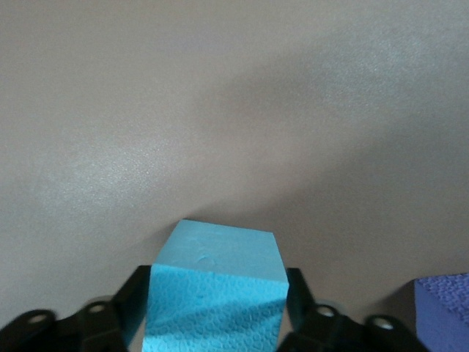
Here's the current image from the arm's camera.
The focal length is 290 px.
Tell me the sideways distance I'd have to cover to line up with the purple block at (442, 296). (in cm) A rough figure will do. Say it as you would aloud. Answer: right: thirteen centimetres
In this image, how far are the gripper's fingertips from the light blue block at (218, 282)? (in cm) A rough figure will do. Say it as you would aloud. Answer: five centimetres
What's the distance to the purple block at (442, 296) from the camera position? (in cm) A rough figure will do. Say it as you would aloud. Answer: seventeen centimetres
